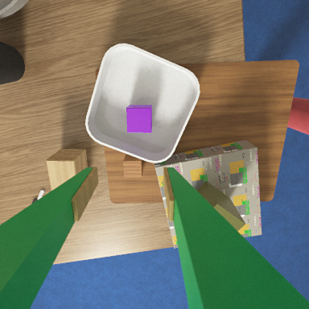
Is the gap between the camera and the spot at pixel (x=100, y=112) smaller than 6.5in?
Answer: no
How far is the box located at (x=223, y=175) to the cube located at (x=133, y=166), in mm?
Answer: 132mm
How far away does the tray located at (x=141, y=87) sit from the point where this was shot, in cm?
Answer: 29.2cm
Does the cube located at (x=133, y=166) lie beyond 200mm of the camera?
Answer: yes
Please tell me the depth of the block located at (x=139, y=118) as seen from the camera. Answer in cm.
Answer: 27.4cm
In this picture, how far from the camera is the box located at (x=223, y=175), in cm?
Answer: 29.9cm
